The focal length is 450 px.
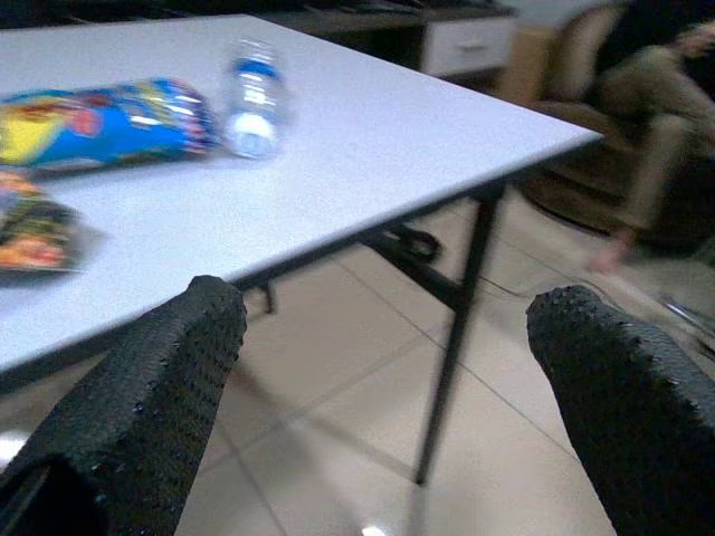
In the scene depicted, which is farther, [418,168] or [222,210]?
[418,168]

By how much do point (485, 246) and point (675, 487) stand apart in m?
0.466

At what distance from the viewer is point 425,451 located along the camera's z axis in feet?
2.574

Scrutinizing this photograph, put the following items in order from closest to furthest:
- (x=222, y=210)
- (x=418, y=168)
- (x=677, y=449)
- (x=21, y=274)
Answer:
1. (x=677, y=449)
2. (x=21, y=274)
3. (x=222, y=210)
4. (x=418, y=168)

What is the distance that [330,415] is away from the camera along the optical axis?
931 mm

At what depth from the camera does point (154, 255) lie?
253 millimetres

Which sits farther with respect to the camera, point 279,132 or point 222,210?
point 279,132

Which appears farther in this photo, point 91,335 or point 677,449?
point 91,335

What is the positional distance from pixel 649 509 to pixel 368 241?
0.793 feet

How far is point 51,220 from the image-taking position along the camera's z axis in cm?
23.2

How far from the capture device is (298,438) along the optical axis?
89.0 centimetres

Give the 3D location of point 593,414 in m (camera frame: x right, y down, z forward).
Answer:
(0.042, 0.027, 0.079)

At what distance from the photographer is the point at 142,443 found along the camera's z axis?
0.057 metres

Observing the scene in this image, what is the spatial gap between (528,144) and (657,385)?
1.248ft

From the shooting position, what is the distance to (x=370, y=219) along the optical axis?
294 mm

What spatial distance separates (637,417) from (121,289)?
0.231 meters

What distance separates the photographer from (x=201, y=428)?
0.076m

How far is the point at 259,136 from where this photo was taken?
0.346 meters

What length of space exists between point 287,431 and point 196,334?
89.6 centimetres

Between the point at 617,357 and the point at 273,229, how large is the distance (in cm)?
23.0

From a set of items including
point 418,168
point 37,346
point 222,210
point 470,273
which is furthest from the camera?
point 470,273

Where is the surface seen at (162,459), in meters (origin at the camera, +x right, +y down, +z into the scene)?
(-0.027, 0.028, 0.062)

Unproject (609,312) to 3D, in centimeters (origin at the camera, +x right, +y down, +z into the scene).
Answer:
(4.6, 0.9, 8.1)
